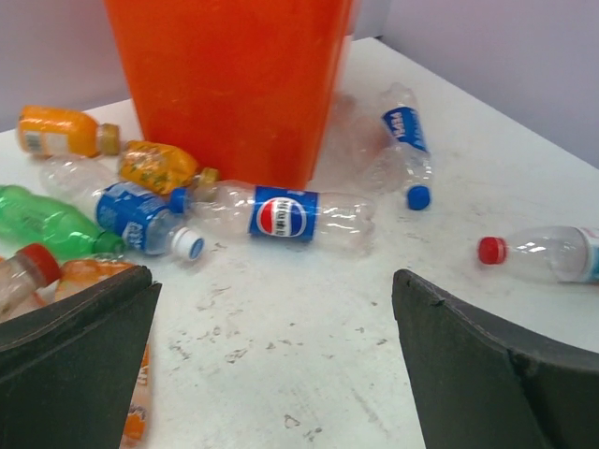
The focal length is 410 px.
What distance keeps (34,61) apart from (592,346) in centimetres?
77.5

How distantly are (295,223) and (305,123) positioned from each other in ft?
0.363

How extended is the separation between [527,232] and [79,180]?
1.700 feet

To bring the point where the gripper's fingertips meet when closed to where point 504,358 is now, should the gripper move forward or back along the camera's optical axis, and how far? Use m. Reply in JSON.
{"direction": "back", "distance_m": 0.075}

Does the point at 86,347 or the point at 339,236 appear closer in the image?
the point at 86,347

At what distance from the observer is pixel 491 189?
0.593m

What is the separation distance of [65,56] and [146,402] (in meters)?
0.501

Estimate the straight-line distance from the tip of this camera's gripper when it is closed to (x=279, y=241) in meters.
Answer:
0.336

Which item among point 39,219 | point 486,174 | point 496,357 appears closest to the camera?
point 496,357

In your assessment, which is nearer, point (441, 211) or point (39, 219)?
point (39, 219)

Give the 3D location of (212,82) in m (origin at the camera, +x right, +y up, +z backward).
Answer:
(-0.092, 0.150, -0.427)

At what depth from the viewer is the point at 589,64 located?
0.656 m

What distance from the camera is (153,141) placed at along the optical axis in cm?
51.7

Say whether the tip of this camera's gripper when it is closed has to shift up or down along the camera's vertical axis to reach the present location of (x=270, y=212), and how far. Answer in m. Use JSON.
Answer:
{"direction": "up", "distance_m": 0.032}

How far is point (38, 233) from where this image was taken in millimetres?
390

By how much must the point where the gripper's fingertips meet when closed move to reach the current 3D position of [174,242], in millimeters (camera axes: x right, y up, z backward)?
(-119, 0, -265)

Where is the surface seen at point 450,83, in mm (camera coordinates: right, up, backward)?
(292, 272, -793)

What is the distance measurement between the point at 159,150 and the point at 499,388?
475 millimetres

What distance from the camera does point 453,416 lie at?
0.095 metres

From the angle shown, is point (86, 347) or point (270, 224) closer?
point (86, 347)

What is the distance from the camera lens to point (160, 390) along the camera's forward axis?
355 mm

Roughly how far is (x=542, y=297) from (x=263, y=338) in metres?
0.324

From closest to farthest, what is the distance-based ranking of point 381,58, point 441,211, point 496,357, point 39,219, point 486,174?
point 496,357
point 39,219
point 441,211
point 486,174
point 381,58

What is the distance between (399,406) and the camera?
0.370 m

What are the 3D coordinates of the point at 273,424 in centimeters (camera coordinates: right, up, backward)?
(-2.3, -17.3, -34.8)

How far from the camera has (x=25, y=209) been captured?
40.3 centimetres

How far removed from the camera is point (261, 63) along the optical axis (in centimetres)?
39.8
